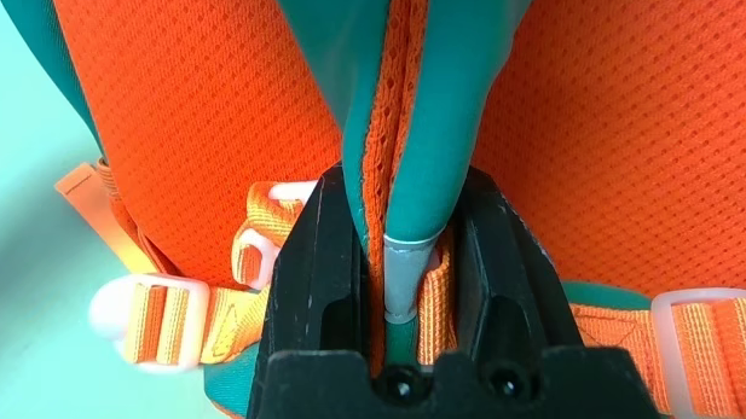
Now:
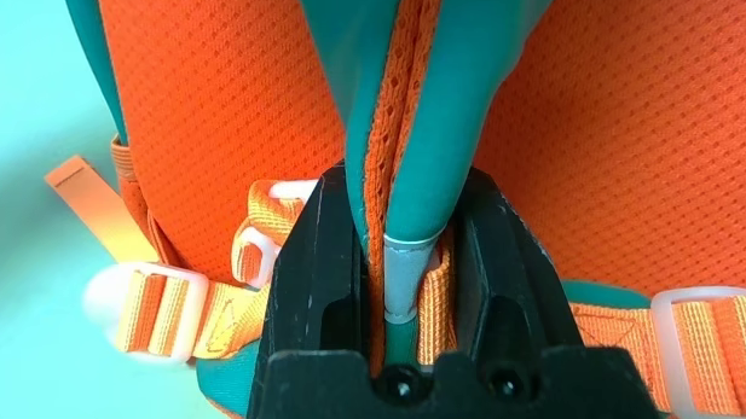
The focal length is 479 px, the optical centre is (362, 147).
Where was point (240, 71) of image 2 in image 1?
[230, 75]
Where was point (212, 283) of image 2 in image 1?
[213, 289]
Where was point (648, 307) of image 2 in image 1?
[649, 308]
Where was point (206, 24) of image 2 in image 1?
[196, 31]
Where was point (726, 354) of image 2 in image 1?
[729, 354]
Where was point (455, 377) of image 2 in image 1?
on the gripper
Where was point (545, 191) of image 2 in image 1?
[542, 191]
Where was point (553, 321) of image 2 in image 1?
on the gripper
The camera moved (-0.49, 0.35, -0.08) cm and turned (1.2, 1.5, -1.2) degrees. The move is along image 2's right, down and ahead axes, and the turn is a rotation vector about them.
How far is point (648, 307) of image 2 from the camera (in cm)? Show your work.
In image 1: (649, 308)
Lens distortion: small
With the camera's turn undone = (649, 308) rotated by (-1.2, -1.5, 1.2) degrees = (631, 323)
Disparity in x = 631 - 648 = -17 px
Pixels from centre = 631 - 362 = 269 px
Depth = (focal length × move right - pixels from centre × move ahead) / disparity = (479 × (-0.49) - 269 × (-0.08)) / (-17) = (-234.71 - (-21.52)) / (-17) = -213.19 / (-17) = 12.5 cm
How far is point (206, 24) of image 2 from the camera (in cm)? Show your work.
In image 1: (196, 31)
Lens distortion: small
With the camera's turn undone = (196, 31) rotated by (-1.2, -1.5, 1.2) degrees = (185, 37)
Disparity in x = 185 - 206 = -21 px
Pixels from centre = 185 - 362 = -177 px
Depth = (focal length × move right - pixels from centre × move ahead) / disparity = (479 × (-0.49) - (-177) × (-0.08)) / (-21) = (-234.71 - 14.16) / (-21) = -248.87 / (-21) = 11.9 cm
